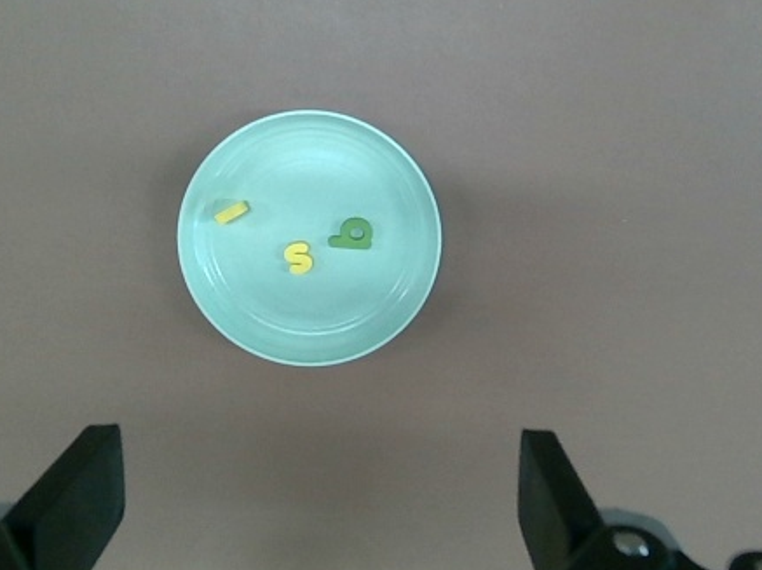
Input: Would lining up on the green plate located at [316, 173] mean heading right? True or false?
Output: false
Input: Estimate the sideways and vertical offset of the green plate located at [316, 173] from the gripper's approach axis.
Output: 0.029 m left, then 0.039 m up
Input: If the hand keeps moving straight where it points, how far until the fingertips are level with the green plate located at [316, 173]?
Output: 0.366 m
